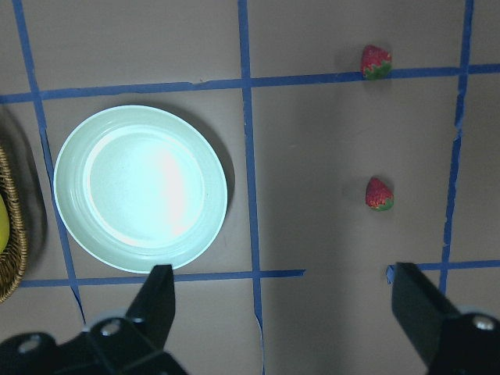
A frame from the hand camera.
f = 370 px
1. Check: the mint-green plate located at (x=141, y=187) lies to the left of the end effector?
Yes
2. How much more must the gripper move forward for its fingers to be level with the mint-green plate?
Around 27.3 cm
